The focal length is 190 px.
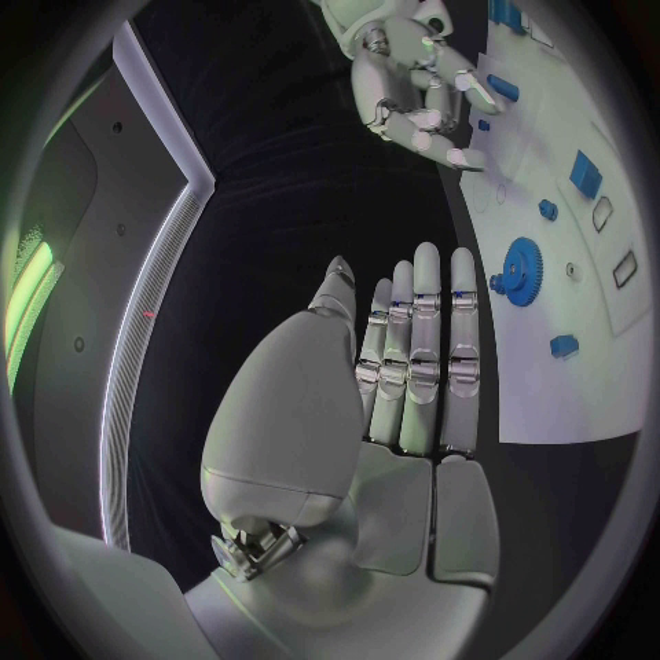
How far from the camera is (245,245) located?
862mm

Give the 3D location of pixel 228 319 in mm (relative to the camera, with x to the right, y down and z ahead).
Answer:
(-471, -37, 768)

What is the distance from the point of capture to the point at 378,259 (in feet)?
2.124

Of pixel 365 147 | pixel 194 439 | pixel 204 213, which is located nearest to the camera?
pixel 194 439

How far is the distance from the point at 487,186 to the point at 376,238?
0.497 meters

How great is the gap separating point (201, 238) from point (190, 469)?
1.107 meters

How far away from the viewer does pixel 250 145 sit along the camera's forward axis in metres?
1.003

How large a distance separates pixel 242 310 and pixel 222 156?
3.890 feet

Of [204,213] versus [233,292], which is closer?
[233,292]

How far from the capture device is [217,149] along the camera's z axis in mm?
1047

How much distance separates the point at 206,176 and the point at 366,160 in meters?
1.290

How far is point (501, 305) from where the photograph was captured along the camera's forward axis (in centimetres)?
19.1

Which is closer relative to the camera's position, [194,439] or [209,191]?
[194,439]

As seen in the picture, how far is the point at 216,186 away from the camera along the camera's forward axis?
1.183 metres

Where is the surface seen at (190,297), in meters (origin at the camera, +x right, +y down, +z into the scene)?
(-0.823, -0.148, 0.887)

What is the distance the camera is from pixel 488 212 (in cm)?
20.1

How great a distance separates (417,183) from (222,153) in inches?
56.36

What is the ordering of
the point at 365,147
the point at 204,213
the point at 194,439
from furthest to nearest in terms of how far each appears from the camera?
the point at 204,213 > the point at 365,147 > the point at 194,439

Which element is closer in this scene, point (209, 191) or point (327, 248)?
point (327, 248)

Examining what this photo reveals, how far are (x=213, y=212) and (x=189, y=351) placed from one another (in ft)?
2.658

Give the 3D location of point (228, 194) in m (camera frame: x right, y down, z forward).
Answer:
(-0.734, -0.758, 1.065)

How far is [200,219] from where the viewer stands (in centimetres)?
111.3

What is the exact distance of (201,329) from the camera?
799mm
